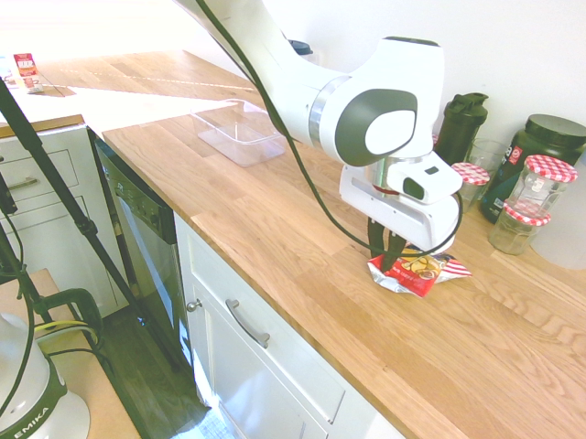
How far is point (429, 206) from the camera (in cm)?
43.7
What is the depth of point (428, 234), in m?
0.461
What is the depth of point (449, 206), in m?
0.443
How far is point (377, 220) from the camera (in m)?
0.550
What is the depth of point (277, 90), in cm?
42.7
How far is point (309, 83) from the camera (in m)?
0.408
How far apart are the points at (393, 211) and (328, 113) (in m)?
0.196
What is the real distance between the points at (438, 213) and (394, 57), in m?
0.188
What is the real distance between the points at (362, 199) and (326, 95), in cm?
21.5
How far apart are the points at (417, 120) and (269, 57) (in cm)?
17.8
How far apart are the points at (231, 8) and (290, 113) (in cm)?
16.2
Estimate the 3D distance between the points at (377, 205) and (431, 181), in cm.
10.7
